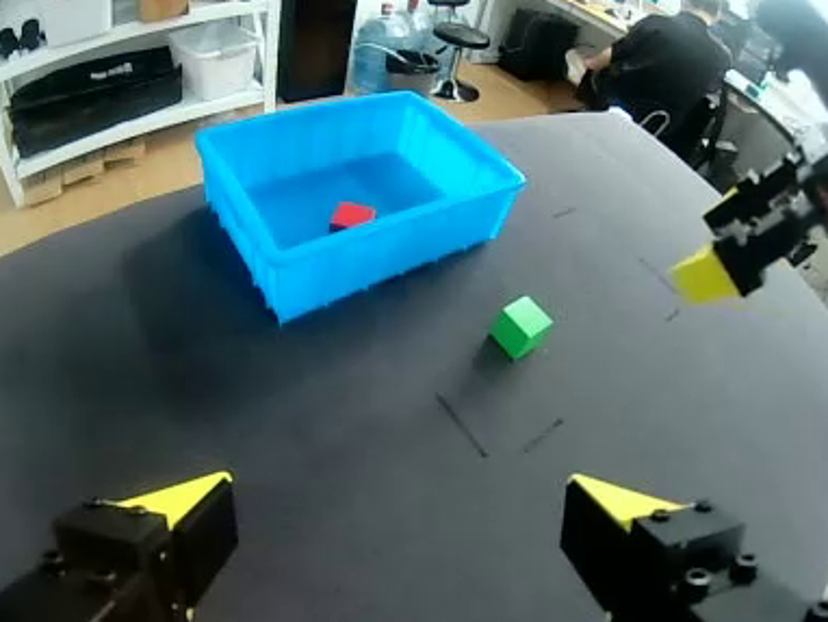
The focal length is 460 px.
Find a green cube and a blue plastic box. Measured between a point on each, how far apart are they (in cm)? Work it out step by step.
Green cube: pixel (519, 328), depth ≈ 31.4 cm
Blue plastic box: pixel (389, 152), depth ≈ 46.2 cm
Offset in the image plane ≈ 20.5 cm
Depth offset = 46.2 - 31.4 = 14.8 cm
Total distance = √(offset in the image plane² + depth offset²) = √(20.5² + 14.8²) = 25.3 cm
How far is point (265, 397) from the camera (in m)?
0.28
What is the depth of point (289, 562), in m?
0.22
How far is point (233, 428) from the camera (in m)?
0.26
